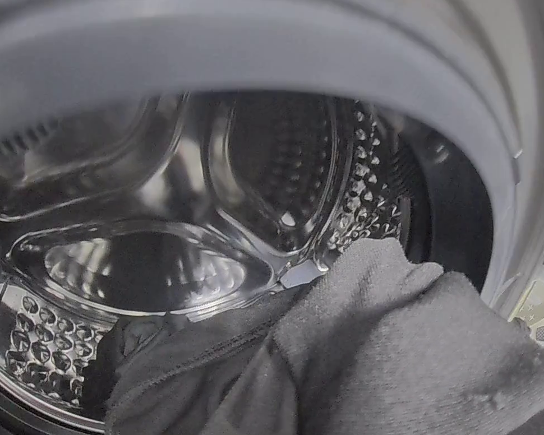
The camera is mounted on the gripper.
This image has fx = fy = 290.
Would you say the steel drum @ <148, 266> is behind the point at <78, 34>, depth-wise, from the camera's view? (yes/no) yes
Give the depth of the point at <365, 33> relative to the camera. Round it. 2 inches
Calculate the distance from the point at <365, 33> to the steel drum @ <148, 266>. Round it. 17 inches
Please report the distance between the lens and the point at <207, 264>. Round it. 18 inches
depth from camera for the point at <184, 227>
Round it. 15 inches
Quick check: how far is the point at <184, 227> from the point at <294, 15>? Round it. 14 inches
